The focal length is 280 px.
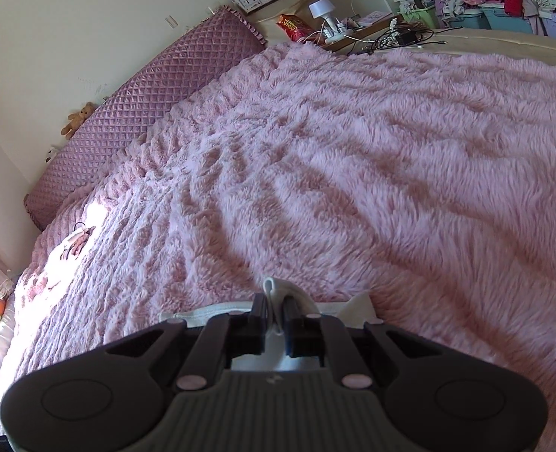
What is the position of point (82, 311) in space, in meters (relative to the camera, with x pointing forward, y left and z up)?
(0.482, 0.422, -0.180)

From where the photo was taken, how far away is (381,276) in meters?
0.175

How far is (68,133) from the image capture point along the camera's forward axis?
152.2 cm

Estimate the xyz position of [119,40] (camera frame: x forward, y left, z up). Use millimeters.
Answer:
(1412, 1089, 1302)

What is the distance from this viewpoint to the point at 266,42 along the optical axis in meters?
1.444

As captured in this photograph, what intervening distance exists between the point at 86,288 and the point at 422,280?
718mm

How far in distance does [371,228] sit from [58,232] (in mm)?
1722

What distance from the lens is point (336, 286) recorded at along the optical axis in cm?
19.0

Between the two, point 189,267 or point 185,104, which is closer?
point 189,267

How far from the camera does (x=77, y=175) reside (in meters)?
1.528

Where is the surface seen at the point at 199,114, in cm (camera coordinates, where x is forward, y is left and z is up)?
(119.6, 35.7, 51.7)

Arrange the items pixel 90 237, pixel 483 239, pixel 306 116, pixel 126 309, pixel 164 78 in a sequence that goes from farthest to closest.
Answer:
pixel 164 78
pixel 90 237
pixel 306 116
pixel 126 309
pixel 483 239

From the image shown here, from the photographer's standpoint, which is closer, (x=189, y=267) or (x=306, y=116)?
(x=189, y=267)

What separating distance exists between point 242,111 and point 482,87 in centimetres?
80.4

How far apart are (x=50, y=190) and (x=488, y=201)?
2.263 m

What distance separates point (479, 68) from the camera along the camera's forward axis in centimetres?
31.4

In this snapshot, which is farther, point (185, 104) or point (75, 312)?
point (185, 104)

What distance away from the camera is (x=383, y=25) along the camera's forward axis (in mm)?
874

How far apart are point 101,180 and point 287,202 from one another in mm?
1625

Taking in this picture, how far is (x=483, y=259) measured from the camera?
134 mm

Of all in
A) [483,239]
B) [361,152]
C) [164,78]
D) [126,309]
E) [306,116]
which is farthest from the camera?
[164,78]

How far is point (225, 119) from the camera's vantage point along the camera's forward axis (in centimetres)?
103.3

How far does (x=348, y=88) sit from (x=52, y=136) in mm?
2204
